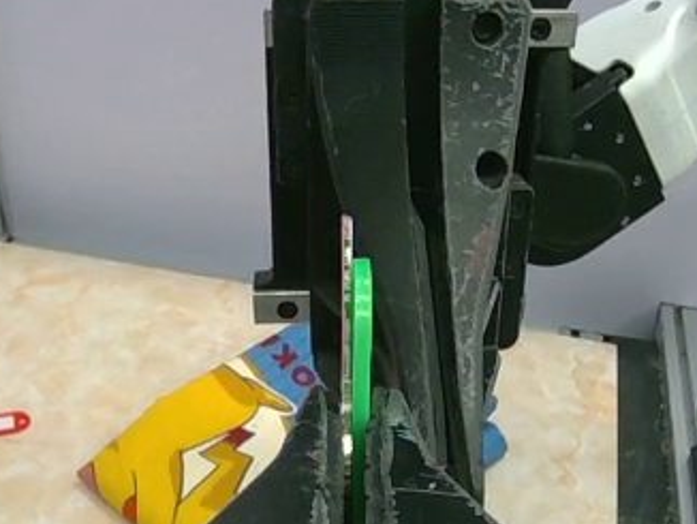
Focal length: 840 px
What margin of depth does the point at column 554, row 120 have over the point at column 343, row 144?

Roughly 4.2 inches

What margin of depth does the point at column 71, row 332 have over the point at column 189, row 492?

Roughly 8.0 inches

What margin of depth does the point at column 103, row 97 have over the point at column 58, row 507?

Roughly 12.0 inches

